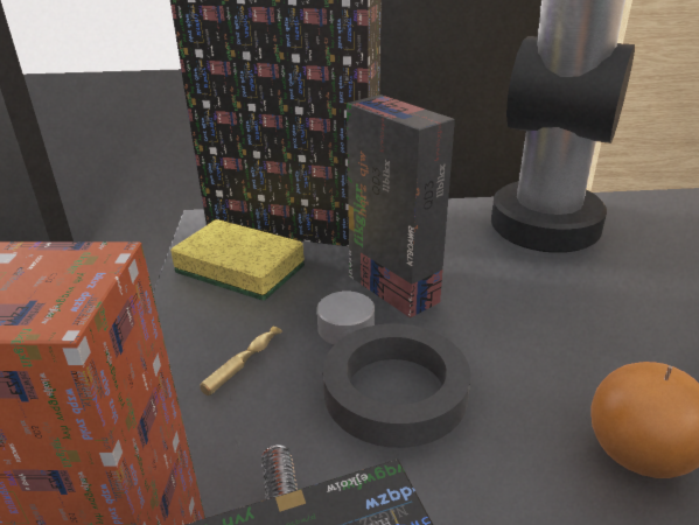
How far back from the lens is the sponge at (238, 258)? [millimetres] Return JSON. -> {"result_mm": 584}
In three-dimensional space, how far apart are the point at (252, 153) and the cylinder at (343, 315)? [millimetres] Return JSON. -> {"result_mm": 223}
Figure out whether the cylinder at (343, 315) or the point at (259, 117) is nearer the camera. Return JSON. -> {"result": "cylinder at (343, 315)"}
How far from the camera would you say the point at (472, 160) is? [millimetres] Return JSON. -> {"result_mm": 2025}
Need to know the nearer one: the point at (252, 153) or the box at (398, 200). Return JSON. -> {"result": "box at (398, 200)"}
